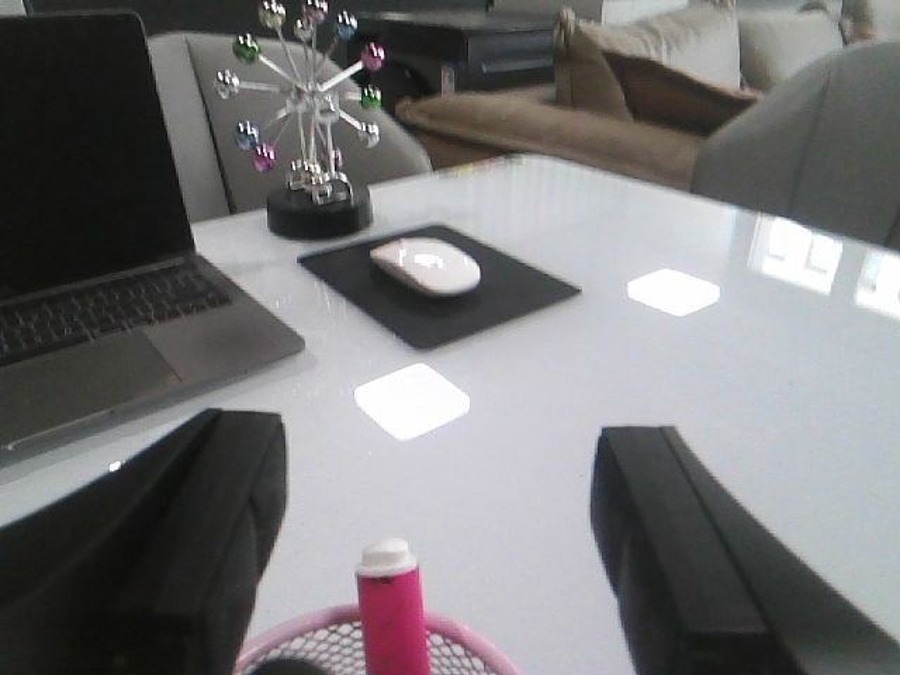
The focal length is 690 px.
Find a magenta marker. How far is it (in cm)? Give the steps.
Position in the image: (391, 608)
Endpoints: (361, 611), (422, 605)
Apparent size = sqrt((422 - 361)^2 + (611 - 605)^2) = 61 px
Actual size: about 1.5 cm
Depth = focal length * actual size / apparent size = 690 * 1.5 / 61 = 17.0 cm
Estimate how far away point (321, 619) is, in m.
0.179
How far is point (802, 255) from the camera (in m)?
0.642
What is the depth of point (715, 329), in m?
0.516
